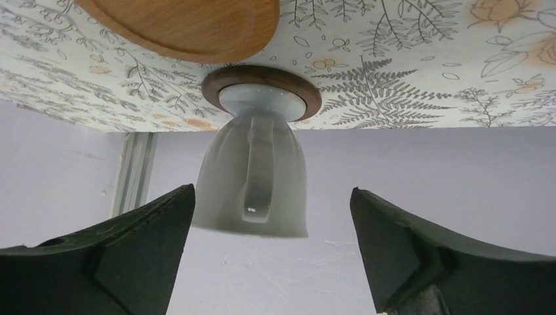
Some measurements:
Depth estimate for the spot at (347, 218), please. (in cm) Answer in JSON.

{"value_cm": 30.7}

Depth estimate for the spot at (434, 69), please. (in cm) Answer in JSON.

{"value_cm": 15.8}

Depth estimate for the spot at (235, 214), please. (in cm) Answer in JSON.

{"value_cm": 15.7}

Depth estimate for the spot at (537, 212), please. (in cm) Answer in JSON.

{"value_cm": 24.7}

Depth estimate for the spot at (160, 201), please. (in cm) Answer in JSON.

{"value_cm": 11.5}

Depth estimate for the spot at (362, 89), please. (in cm) Answer in JSON.

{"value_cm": 19.2}

Give the 3D distance separating the spot at (160, 201) and the spot at (311, 14). (in cm) Answer in JSON.

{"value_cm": 10.4}

is the spot at (311, 14) closer than 9.3cm to the camera
Answer in JSON.

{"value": false}

